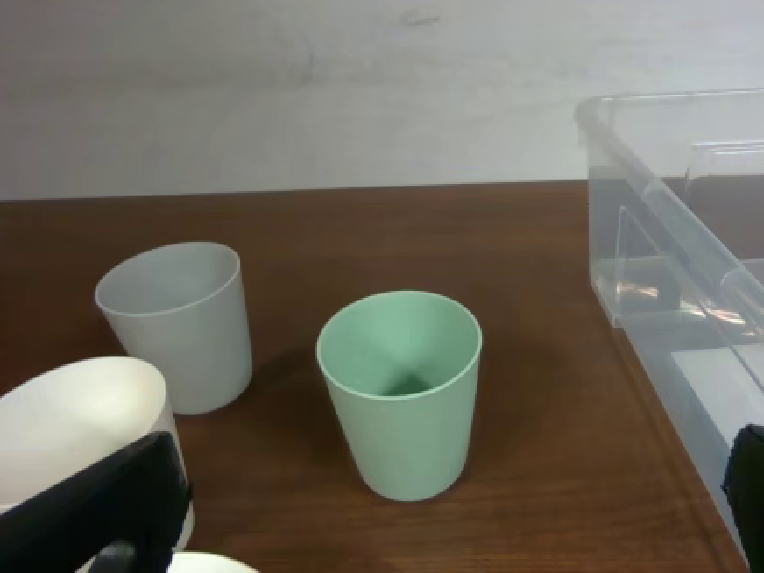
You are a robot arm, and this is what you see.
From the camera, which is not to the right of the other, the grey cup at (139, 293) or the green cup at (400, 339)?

the grey cup

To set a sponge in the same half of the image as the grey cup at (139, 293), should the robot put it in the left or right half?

left

